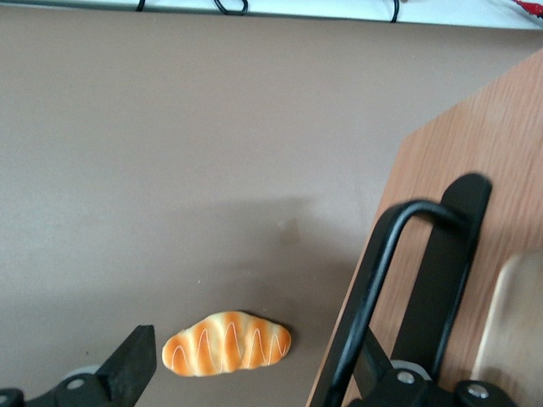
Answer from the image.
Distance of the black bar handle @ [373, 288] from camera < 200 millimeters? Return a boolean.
True
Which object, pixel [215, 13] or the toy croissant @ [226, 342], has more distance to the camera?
pixel [215, 13]
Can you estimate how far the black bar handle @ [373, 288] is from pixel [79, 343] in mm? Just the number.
348
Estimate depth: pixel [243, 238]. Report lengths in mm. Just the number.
382
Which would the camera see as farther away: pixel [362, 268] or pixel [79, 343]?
pixel [79, 343]
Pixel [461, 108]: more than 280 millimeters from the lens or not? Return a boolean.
False
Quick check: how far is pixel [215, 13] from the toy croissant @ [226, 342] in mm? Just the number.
389
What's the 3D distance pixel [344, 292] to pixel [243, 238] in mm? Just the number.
135
